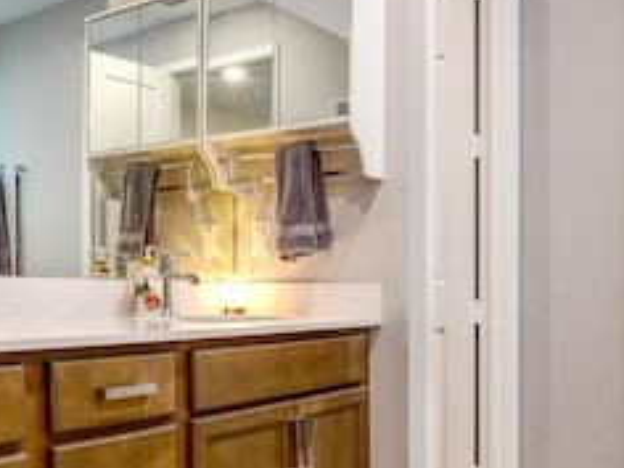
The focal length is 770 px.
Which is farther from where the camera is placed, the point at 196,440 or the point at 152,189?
the point at 152,189

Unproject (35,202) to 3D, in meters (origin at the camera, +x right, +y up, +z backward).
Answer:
(-0.74, 0.08, -1.98)

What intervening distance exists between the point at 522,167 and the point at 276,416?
5.52 feet

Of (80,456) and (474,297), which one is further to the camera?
(474,297)

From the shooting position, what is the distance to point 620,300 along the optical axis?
2879mm

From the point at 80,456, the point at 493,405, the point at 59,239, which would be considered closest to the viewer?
the point at 80,456

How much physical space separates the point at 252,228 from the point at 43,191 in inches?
30.4

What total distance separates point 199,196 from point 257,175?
0.21m

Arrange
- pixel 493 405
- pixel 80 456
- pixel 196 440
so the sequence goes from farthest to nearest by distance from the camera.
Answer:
pixel 493 405 > pixel 196 440 > pixel 80 456

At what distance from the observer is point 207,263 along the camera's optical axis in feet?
8.35

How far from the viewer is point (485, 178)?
10.0ft

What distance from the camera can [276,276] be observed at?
2516 millimetres

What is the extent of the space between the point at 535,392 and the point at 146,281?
1.62 meters

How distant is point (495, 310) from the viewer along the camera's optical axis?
9.77ft

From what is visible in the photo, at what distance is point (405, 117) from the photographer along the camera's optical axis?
7.76ft

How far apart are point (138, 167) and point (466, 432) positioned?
1.63 meters

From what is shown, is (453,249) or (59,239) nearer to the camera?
(59,239)

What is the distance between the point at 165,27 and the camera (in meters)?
2.40

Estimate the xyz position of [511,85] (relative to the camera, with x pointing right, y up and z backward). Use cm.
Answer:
(75, 56, -307)

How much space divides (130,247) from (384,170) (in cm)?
81

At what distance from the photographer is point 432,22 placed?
8.16 ft

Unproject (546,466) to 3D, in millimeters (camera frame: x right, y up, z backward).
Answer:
(872, -889, -2975)

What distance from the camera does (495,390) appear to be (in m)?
2.96
